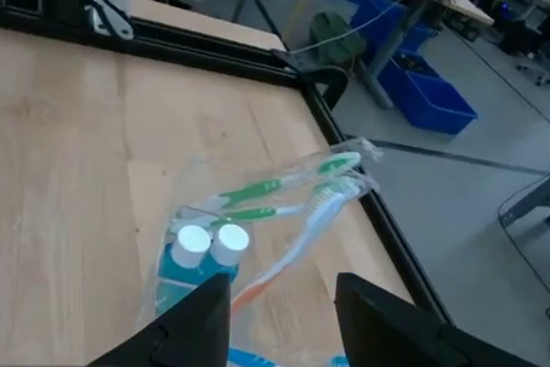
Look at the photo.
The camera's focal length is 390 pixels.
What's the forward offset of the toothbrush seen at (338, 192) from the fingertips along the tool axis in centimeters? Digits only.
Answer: 14
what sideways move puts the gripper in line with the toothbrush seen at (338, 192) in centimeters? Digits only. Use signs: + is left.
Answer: -5
